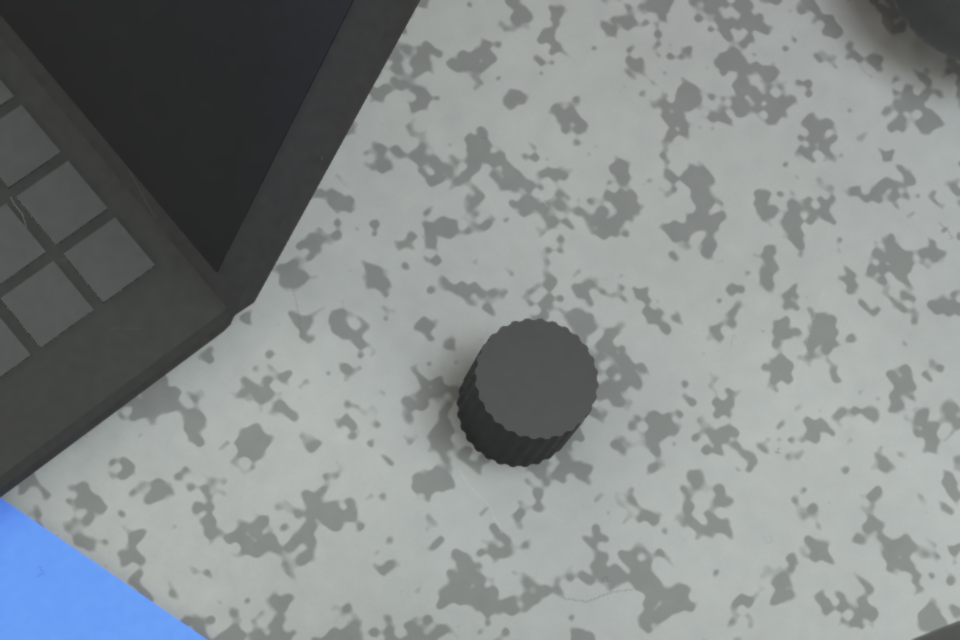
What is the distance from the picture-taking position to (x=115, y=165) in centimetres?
53.2

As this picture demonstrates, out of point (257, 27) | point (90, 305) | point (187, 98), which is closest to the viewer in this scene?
point (257, 27)

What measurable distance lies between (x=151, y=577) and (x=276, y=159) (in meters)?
0.114

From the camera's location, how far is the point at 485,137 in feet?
1.871

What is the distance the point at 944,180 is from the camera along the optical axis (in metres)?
0.590

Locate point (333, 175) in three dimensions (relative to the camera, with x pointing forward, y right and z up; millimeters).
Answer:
(560, -39, 38)

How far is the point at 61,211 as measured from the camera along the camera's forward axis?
52.9 centimetres

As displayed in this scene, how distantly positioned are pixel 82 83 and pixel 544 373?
134 millimetres

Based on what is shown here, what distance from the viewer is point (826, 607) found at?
0.546 m

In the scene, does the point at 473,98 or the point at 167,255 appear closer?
the point at 167,255

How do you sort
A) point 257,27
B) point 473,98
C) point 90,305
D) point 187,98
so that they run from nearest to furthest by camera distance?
point 257,27 → point 187,98 → point 90,305 → point 473,98

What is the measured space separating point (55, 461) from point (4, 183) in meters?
0.070

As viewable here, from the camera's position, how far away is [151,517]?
52.4 centimetres

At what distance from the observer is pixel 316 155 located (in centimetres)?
46.2

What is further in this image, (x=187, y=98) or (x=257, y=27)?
(x=187, y=98)

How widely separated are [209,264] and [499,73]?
105mm

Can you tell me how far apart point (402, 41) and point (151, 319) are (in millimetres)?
109

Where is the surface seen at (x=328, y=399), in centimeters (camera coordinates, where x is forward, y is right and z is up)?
(54.0, -3.9, -2.0)

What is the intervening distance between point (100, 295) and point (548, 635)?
0.140 m

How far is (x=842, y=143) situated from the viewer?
588mm

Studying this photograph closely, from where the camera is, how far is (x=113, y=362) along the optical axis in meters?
0.520

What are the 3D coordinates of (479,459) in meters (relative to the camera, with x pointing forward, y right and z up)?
(0.542, 0.000, -0.036)
